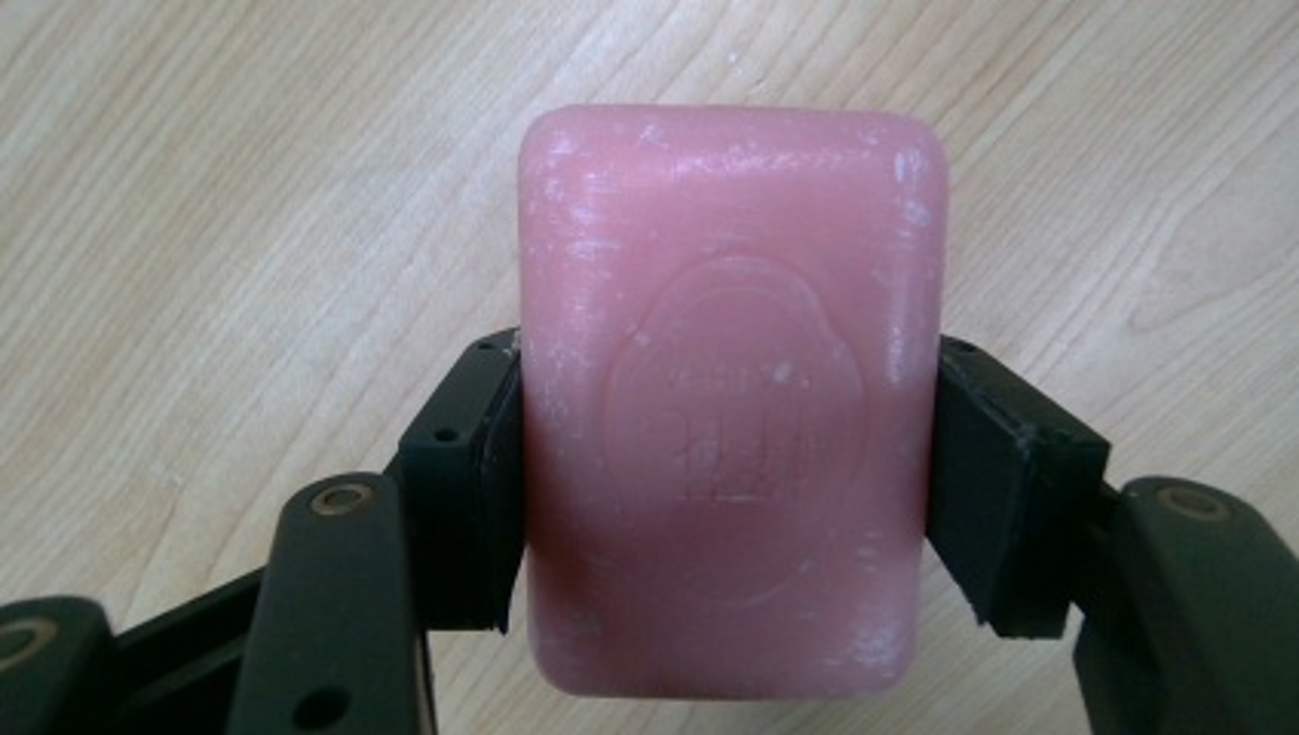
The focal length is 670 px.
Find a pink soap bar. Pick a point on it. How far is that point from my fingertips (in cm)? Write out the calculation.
Where the fingertips would meet: pixel (709, 379), depth ≈ 11.2 cm
Pink soap bar: pixel (733, 228), depth ≈ 7.4 cm
Ahead = object depth - fingertip depth = 7.4 - 11.2 = -3.8 cm
Right of the fingertips ≈ -0.1 cm
Down from the fingertips ≈ -1.7 cm
Distance = √(ahead² + right² + down²) = √((-3.8)² + (-0.1)² + (-1.7)²) = 4.2 cm
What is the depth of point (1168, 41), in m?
0.132
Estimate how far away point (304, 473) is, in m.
0.151
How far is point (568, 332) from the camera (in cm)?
7.6
